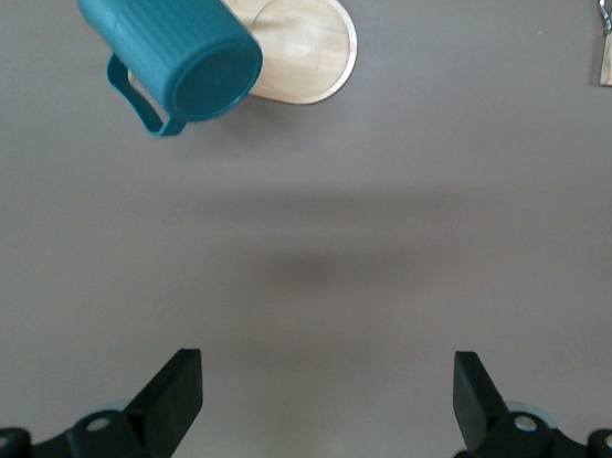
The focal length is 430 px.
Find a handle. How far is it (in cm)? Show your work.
Position in the image: (158, 129)
Edge pixels: (107, 69), (175, 135)
Size in pixels = √((175 − 107)² + (135 − 69)²) = 95 px
Physical size ≈ 7.1 cm
Distance = focal length × physical size ÷ size in pixels = 430 × 7.1 ÷ 95 = 32.1 cm
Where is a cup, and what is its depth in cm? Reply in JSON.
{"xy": [170, 32], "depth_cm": 25.1}
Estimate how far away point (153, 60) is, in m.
0.25
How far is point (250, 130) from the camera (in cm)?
53.2
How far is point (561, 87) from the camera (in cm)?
53.9
